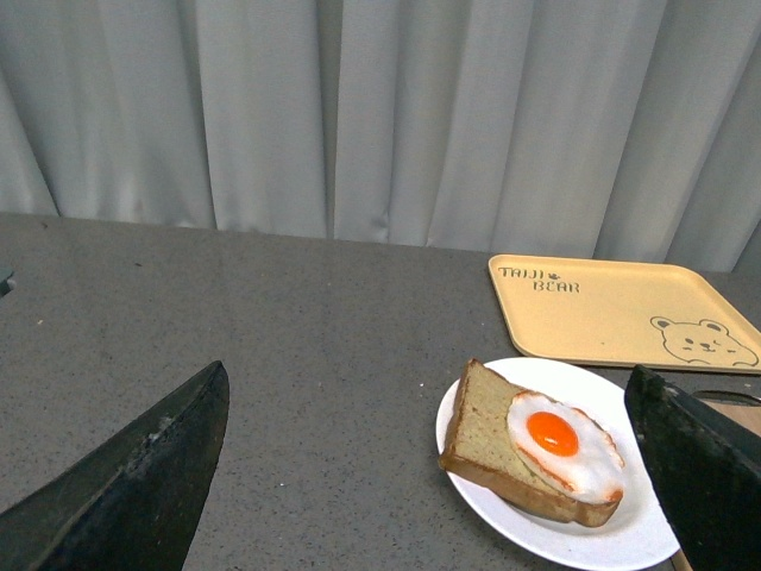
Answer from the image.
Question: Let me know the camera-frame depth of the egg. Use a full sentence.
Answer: The distance between the lens and the egg is 0.373 meters.

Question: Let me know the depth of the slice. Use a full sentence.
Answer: The distance between the lens and the slice is 0.358 meters.

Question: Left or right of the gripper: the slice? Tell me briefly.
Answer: The slice lies to the gripper's right.

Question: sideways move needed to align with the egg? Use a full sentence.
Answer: The lateral move that lines the hand up with the egg is 0.136 meters right.

